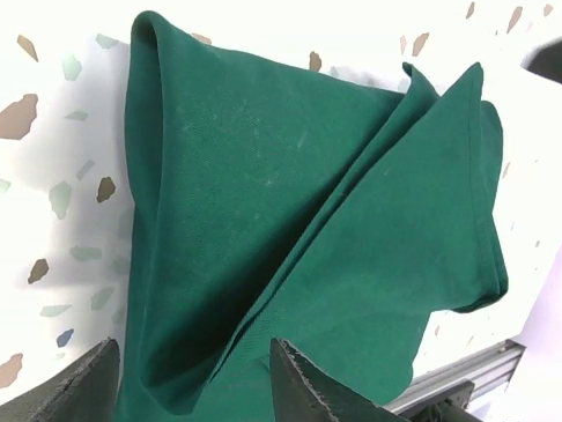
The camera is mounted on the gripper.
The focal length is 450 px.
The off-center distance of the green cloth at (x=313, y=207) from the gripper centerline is 5 cm to the right.
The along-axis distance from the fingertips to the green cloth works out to 7 cm.
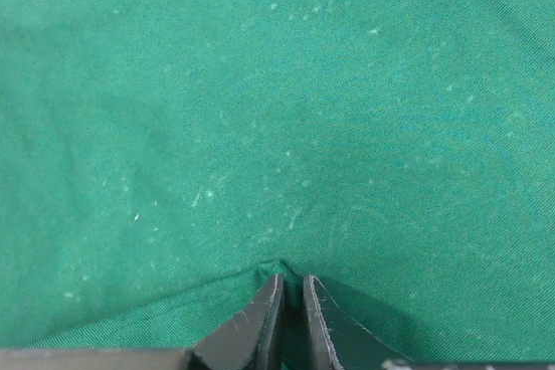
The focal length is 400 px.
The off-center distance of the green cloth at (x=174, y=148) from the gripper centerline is 5 cm to the left.
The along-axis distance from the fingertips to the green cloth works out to 5 cm.
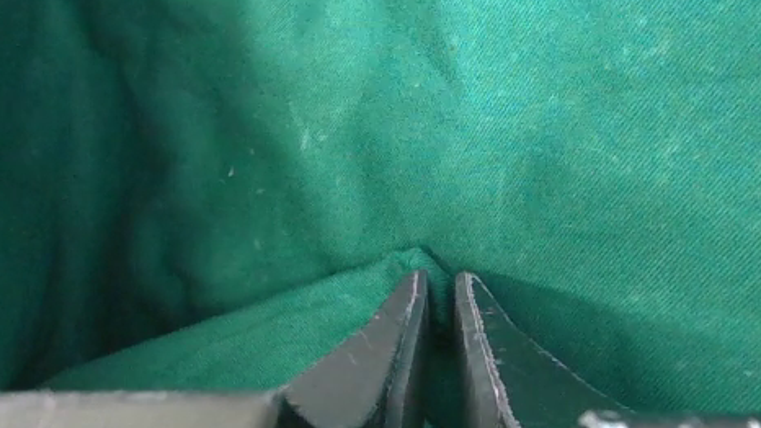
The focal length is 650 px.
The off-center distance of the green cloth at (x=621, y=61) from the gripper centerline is 4 cm to the right.
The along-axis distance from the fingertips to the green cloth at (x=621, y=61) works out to 2 cm.
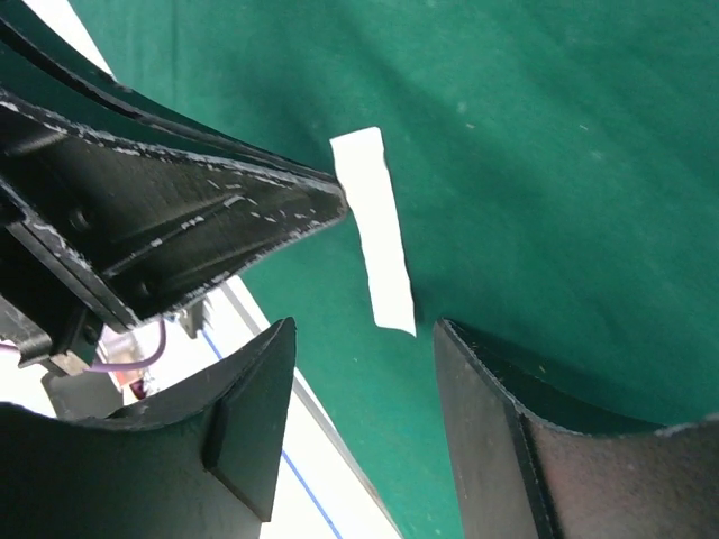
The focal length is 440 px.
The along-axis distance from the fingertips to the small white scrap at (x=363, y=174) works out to 4 cm.
